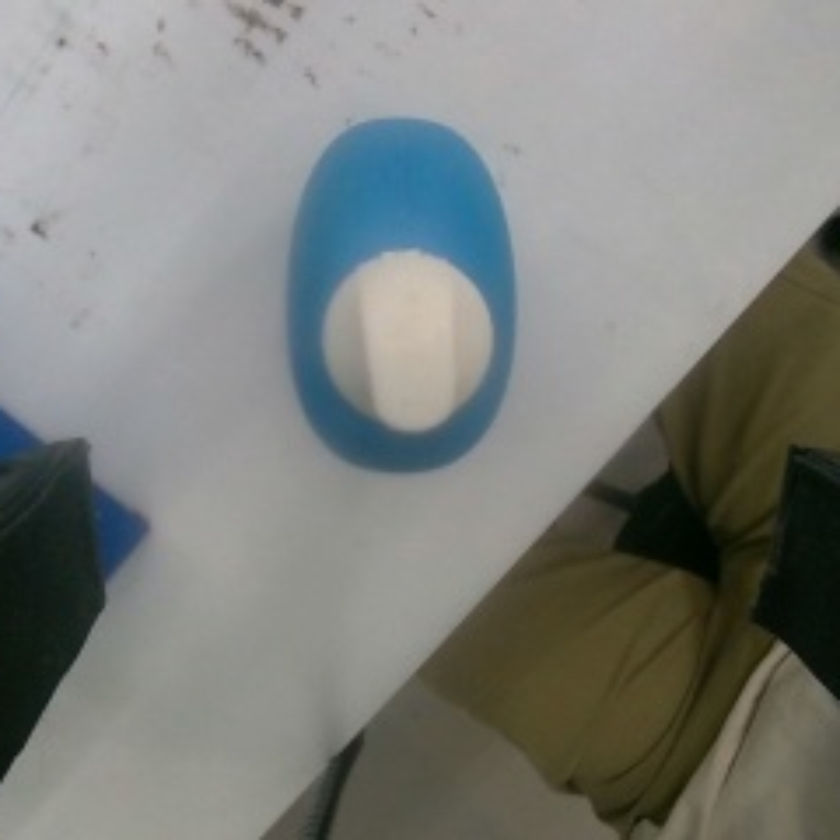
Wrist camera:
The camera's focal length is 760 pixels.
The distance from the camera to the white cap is 0.137 m.
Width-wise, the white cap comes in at 0.033 m.
